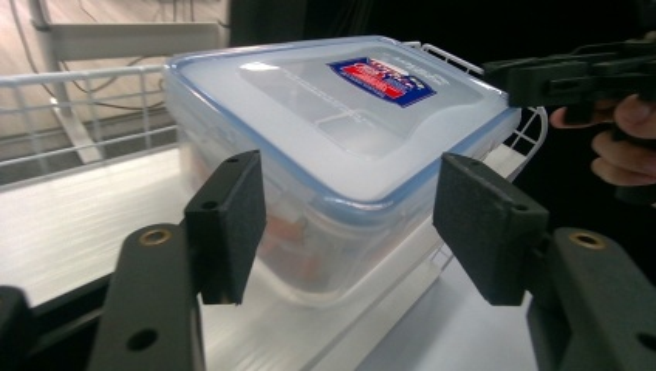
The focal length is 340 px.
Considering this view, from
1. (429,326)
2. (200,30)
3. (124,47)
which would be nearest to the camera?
(429,326)

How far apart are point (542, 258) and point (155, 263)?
8.3cm

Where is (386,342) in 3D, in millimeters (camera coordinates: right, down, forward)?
(62, 169, 362)

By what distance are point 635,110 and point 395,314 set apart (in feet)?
0.914

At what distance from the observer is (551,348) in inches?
2.67

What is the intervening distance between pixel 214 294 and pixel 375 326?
0.309 meters

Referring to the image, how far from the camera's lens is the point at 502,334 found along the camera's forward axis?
408 millimetres

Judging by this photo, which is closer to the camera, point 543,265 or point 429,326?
point 543,265

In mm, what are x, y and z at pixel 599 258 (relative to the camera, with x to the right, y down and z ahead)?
(54, 15, 67)

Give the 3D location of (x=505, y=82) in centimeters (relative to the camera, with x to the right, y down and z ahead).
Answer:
(13.3, -7.7, 25.1)

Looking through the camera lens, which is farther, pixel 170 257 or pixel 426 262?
pixel 426 262

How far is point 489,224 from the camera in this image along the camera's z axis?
0.085 m

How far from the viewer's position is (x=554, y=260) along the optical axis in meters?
0.070

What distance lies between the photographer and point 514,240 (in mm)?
79

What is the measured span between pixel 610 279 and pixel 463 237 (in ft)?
0.126

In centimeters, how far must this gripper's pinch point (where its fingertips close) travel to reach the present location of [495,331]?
39.8

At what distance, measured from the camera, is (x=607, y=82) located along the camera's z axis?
7.28 inches

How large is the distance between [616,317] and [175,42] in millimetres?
1980

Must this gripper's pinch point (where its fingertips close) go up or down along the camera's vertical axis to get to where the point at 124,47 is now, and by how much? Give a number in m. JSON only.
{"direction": "up", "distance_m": 0.623}

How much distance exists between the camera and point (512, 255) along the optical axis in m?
0.081

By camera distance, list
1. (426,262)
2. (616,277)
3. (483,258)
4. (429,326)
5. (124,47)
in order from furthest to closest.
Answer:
(124,47)
(426,262)
(429,326)
(483,258)
(616,277)

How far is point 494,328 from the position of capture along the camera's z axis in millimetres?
412

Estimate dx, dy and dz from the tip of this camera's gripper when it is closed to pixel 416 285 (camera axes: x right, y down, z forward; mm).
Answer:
(99, 120, 301)

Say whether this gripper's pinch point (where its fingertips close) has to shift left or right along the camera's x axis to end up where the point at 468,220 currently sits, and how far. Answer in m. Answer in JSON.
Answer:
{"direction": "right", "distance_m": 0.030}

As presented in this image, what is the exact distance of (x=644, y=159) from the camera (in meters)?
0.228

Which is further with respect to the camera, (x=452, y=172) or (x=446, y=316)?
(x=446, y=316)

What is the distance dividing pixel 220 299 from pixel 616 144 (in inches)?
11.39
